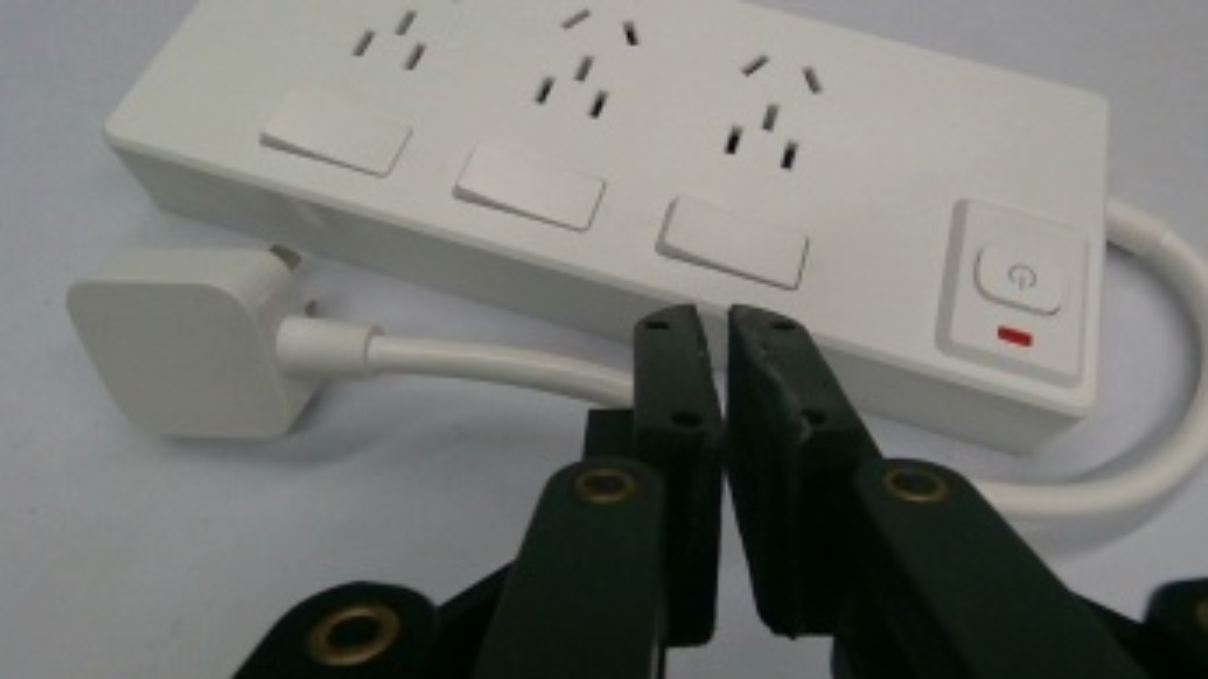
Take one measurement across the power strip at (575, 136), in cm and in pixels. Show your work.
True span ≈ 21.3 cm
Edge pixels: (183, 25), (1099, 286)
Span in the image = √((1099 - 183)² + (286 - 25)²) = 952 px
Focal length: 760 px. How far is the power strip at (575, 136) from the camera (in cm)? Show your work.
Distance = focal length × true span / span in the image = 760 × 21.3 / 952 = 17.0 cm
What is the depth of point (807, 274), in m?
0.15
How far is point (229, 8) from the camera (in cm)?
17.9
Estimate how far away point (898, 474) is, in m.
0.08
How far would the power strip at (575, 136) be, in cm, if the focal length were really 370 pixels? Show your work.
Distance = focal length × true span / span in the image = 370 × 21.3 / 952 = 8.3 cm
